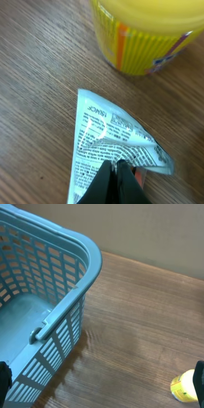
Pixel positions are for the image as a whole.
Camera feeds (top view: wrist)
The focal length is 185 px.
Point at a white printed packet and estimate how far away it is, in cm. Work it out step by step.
Pixel: (105, 133)
Opposite edges: (73, 146), (168, 155)
Size in the image = sqrt((168 - 73)**2 + (155 - 146)**2) = 95 px
Physical size ~ 6.7 cm
Depth = focal length * physical size / size in the image = 185 * 6.7 / 95 = 13.0 cm
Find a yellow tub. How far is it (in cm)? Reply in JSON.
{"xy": [156, 34], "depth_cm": 6.5}
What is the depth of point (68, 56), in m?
0.14
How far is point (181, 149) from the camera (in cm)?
13.3
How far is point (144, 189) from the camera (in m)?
0.13
